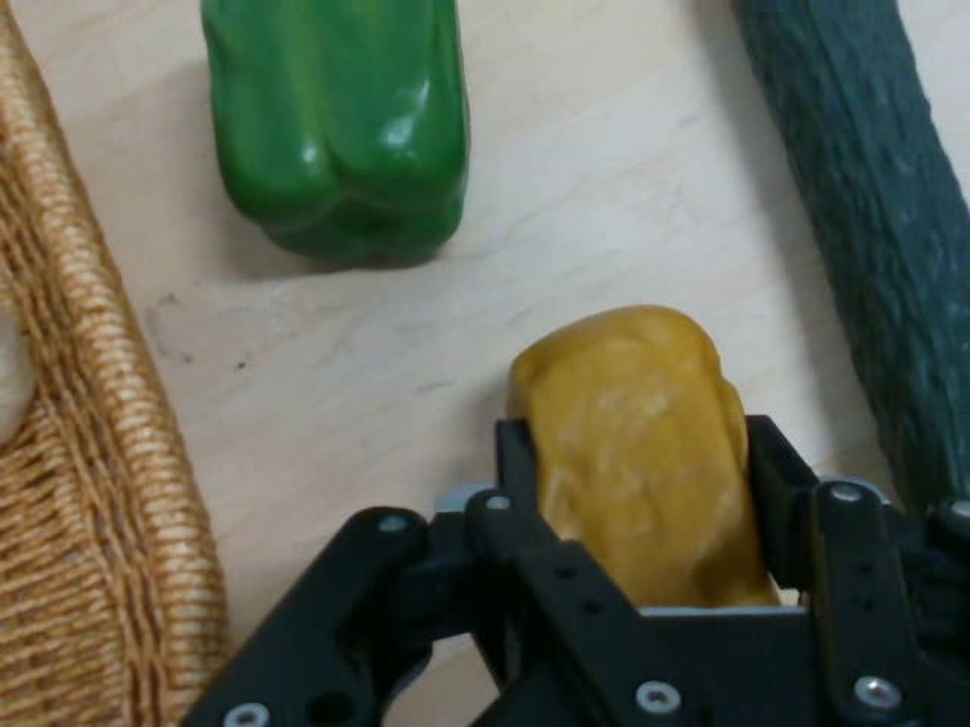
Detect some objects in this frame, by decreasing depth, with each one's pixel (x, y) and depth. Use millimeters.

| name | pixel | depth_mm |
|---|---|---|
| brown wicker basket | [112, 608] | 228 |
| white round object | [17, 373] | 224 |
| dark green cucumber | [878, 185] | 221 |
| green bell pepper | [341, 126] | 210 |

